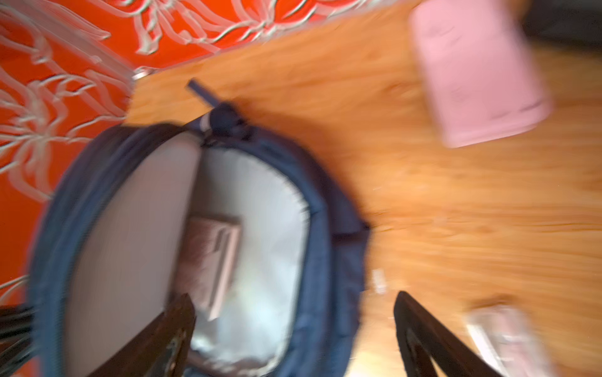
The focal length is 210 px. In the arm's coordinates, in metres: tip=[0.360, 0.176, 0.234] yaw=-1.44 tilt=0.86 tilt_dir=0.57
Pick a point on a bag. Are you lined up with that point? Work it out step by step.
Bag: at (308, 301)
Spot straight below the gripper: (356, 269)
Offset right in the image ≈ -0.047 m
Offset up in the image ≈ -0.029 m
Image right, in the arm's axes = (cos(yaw), sin(yaw)) = (cos(-1.44), sin(-1.44)) = (0.130, -0.991)
Image up, in the arm's axes = (-sin(yaw), cos(yaw)) = (0.991, 0.130)
Move = offset right × image right + offset up × image up = -0.047 × (0.130, -0.991) + (-0.029) × (0.991, 0.130) = (-0.035, 0.043) m
Goal = tip + move = (0.360, 0.176) + (-0.035, 0.043) = (0.325, 0.219) m
Distance to move = √((-0.035)² + 0.043²) = 0.055 m
Lined up (within 0.02 m)? 0.055 ≥ 0.02, so no
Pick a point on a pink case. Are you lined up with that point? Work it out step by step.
Pink case: at (490, 101)
Spot straight below the gripper: (356, 269)
Offset right in the image ≈ 0.162 m
Offset up in the image ≈ 0.171 m
Image right, in the arm's axes = (cos(yaw), sin(yaw)) = (cos(-1.44), sin(-1.44)) = (0.130, -0.991)
Image up, in the arm's axes = (-sin(yaw), cos(yaw)) = (0.991, 0.130)
Move = offset right × image right + offset up × image up = 0.162 × (0.130, -0.991) + 0.171 × (0.991, 0.130) = (0.191, -0.138) m
Goal = tip + move = (0.360, 0.176) + (0.191, -0.138) = (0.551, 0.038) m
Distance to move = √(0.191² + (-0.138)²) = 0.236 m
Lined up (within 0.02 m)? 0.236 ≥ 0.02, so no
